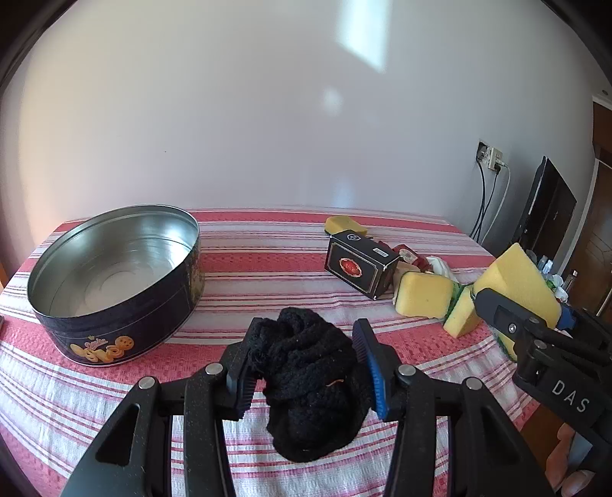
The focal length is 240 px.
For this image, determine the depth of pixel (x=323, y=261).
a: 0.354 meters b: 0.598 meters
a
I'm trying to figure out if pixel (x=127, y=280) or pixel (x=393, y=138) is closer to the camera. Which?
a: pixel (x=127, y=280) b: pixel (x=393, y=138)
a
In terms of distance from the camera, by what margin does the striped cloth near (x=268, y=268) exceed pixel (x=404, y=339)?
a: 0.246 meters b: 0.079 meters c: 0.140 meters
b
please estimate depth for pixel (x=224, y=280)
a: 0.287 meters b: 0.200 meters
a
